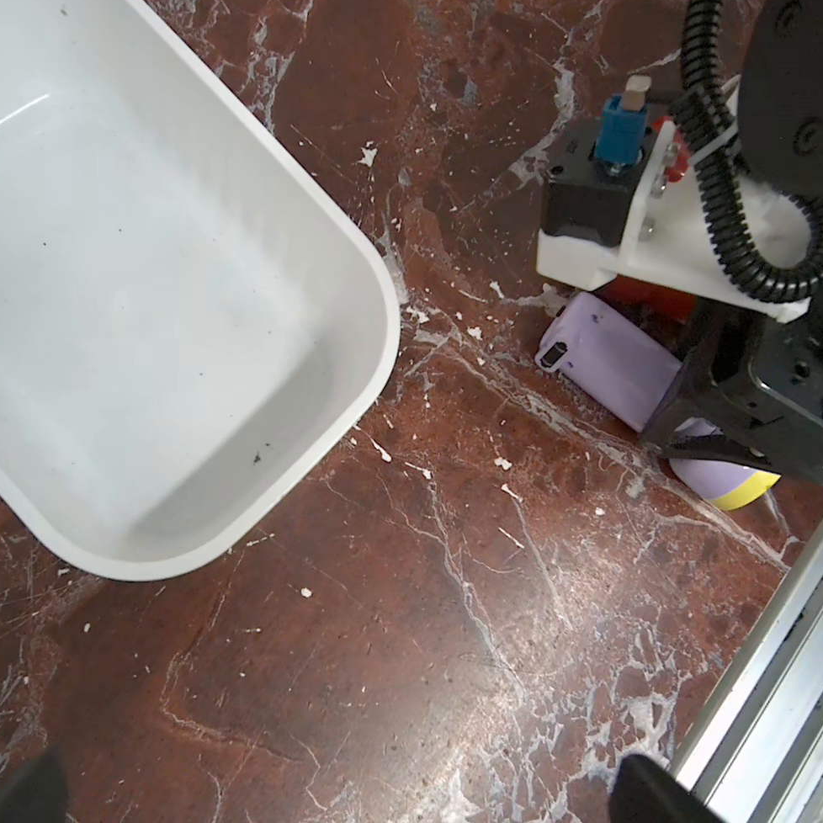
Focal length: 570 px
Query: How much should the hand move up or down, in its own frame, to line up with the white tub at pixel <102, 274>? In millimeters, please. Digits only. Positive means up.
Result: 39
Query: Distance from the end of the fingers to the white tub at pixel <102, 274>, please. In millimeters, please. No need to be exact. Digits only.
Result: 258
